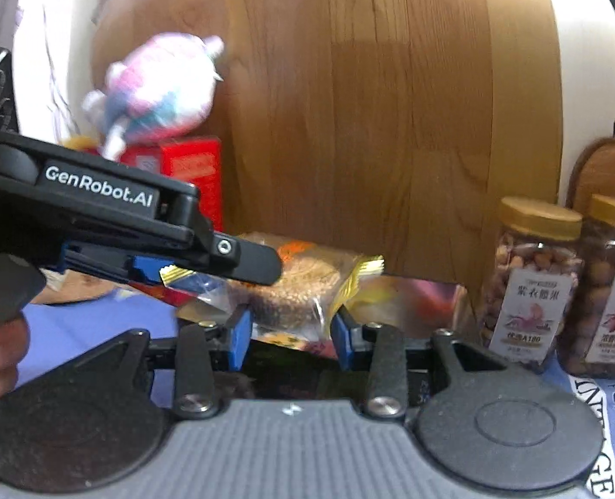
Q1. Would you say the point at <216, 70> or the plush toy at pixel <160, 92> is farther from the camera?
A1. The point at <216, 70>

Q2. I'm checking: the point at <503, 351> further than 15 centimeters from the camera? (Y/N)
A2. Y

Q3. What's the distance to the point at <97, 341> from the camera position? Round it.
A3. 27 centimeters

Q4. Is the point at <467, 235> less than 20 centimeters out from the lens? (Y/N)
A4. N

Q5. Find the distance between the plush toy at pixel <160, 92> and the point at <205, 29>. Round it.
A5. 16 centimeters

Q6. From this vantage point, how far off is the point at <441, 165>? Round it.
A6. 31 centimeters

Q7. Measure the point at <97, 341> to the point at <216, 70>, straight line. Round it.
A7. 36 centimeters

